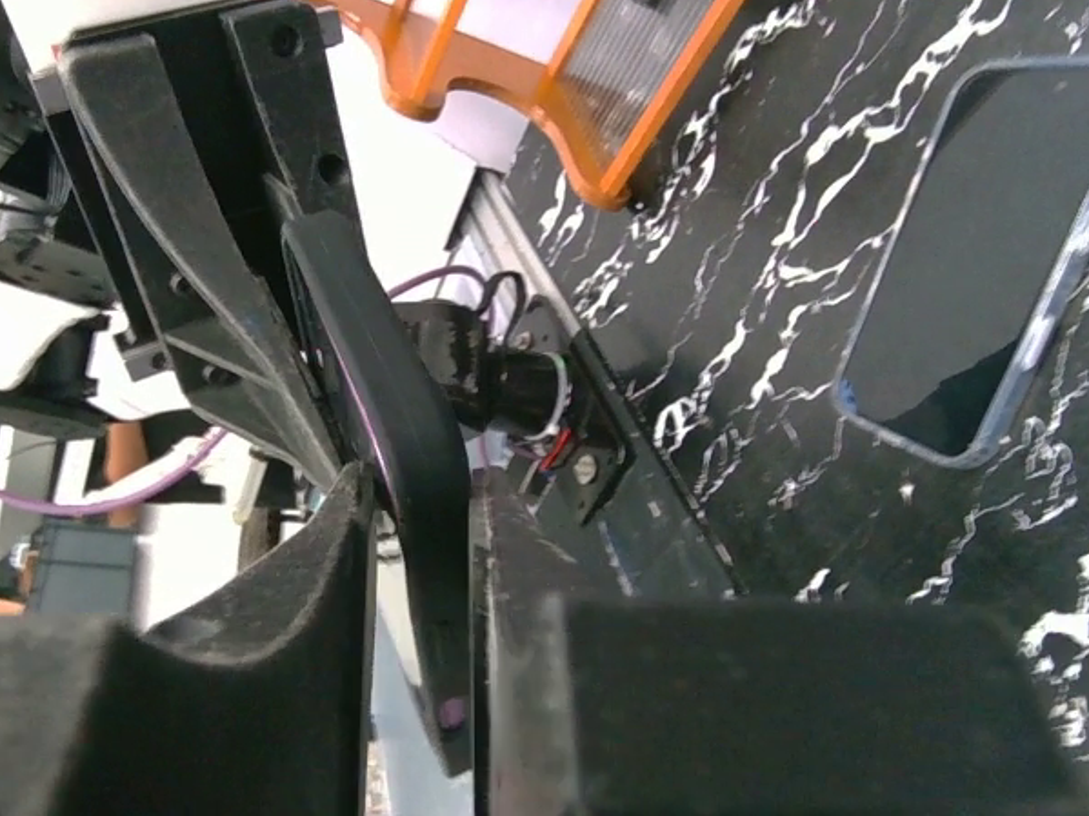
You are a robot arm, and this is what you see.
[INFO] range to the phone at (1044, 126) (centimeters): 28
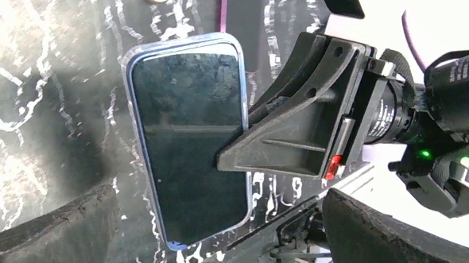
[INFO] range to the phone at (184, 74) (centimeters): 20
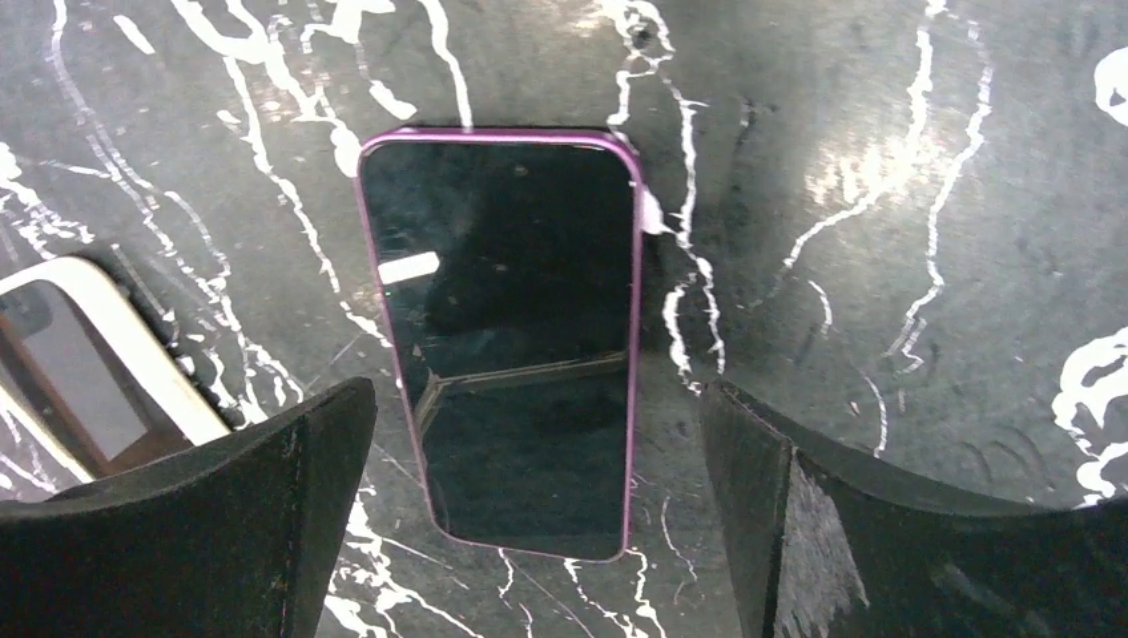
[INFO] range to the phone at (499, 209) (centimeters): 14
